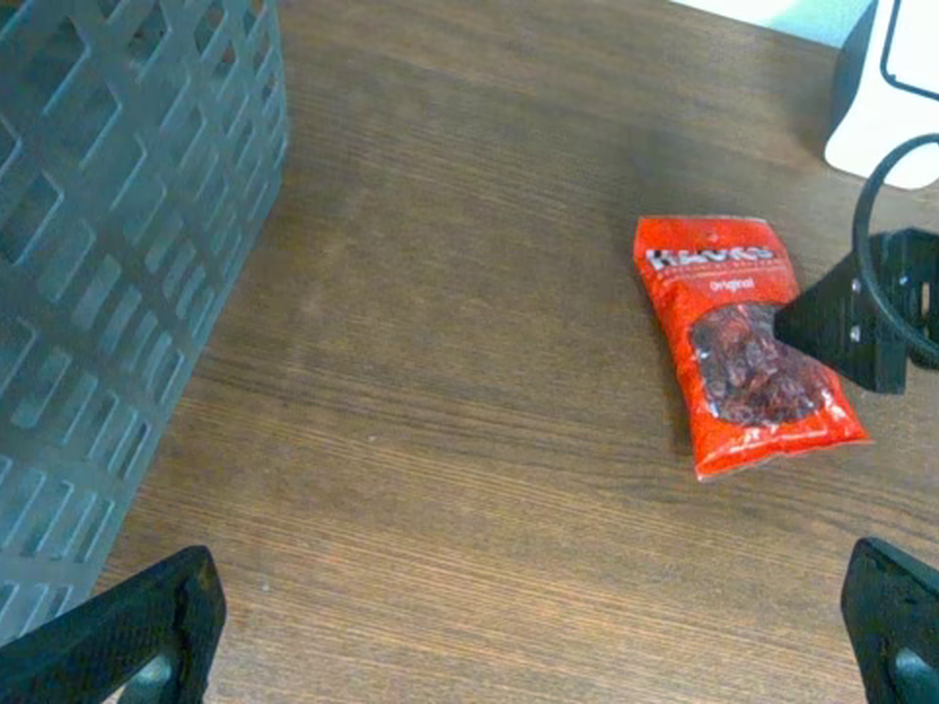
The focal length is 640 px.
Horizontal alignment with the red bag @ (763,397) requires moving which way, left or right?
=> Going by the photo, right.
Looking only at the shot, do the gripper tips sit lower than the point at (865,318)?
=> Yes.
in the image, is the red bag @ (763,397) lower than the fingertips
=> No.
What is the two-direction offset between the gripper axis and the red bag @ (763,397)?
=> The gripper should go 13.3 cm to the right and 11.5 cm down.
